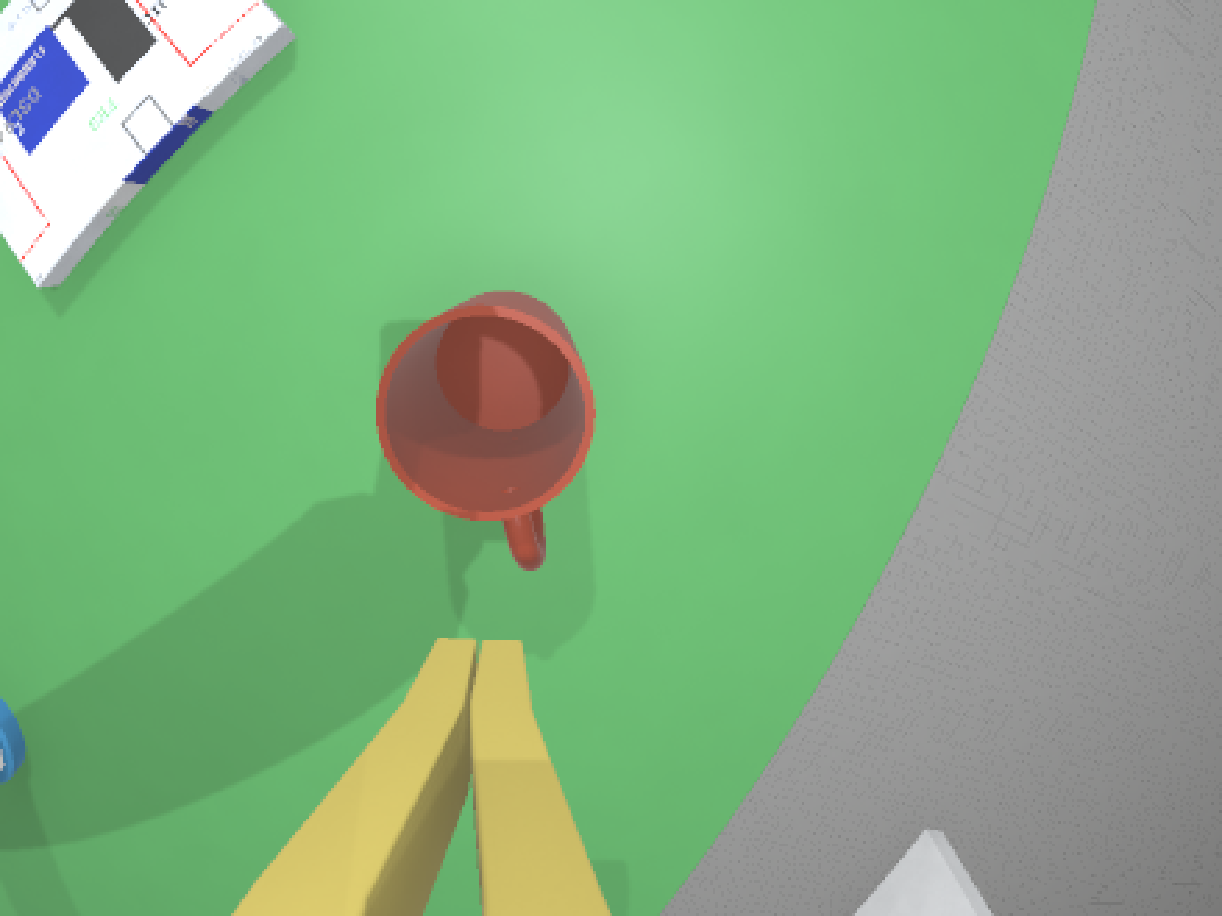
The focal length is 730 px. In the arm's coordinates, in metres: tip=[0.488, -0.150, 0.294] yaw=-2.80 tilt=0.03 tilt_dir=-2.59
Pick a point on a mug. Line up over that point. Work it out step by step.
Mug: pixel (488, 413)
Where the gripper would land: (520, 396)
Error right in the picture ≈ -0.015 m
Error up in the picture ≈ -0.009 m
Picture right, in the arm's axes = (cos(yaw), sin(yaw)) = (cos(-2.80), sin(-2.80)) = (-0.942, -0.335)
Picture up, in the arm's axes = (-sin(yaw), cos(yaw)) = (0.335, -0.942)
Move = error right × picture right + error up × picture up = -0.015 × (-0.942, -0.335) + (-0.009) × (0.335, -0.942) = (0.011, 0.014) m
Goal = tip + move = (0.488, -0.150) + (0.011, 0.014) = (0.499, -0.136) m
Length of the move = √(0.011² + 0.014²) = 0.018 m
Lined up before moving (within 0.02 m)? 0.018 < 0.02, so yes
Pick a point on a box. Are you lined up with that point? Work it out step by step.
Box: pixel (101, 73)
Where the gripper would land: (520, 396)
Error right in the picture ≈ -0.200 m
Error up in the picture ≈ 0.161 m
Picture right, in the arm's axes = (cos(yaw), sin(yaw)) = (cos(-2.80), sin(-2.80)) = (-0.942, -0.335)
Picture up, in the arm's axes = (-sin(yaw), cos(yaw)) = (0.335, -0.942)
Move = error right × picture right + error up × picture up = -0.200 × (-0.942, -0.335) + 0.161 × (0.335, -0.942) = (0.242, -0.085) m
Goal = tip + move = (0.488, -0.150) + (0.242, -0.085) = (0.730, -0.235) m
Length of the move = √(0.242² + (-0.085)²) = 0.256 m
Lined up (within 0.02 m)? 0.256 ≥ 0.02, so no
